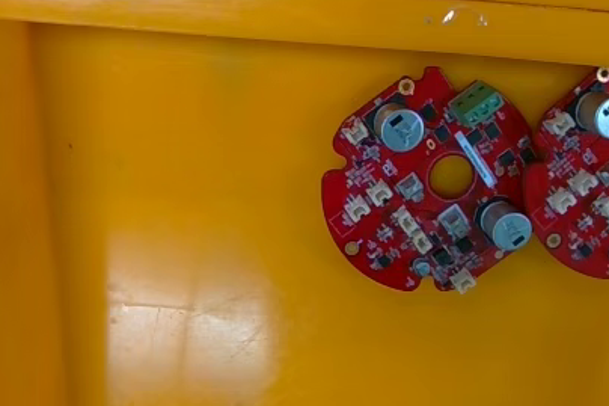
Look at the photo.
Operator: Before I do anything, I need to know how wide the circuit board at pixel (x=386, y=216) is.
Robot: 6.8 centimetres
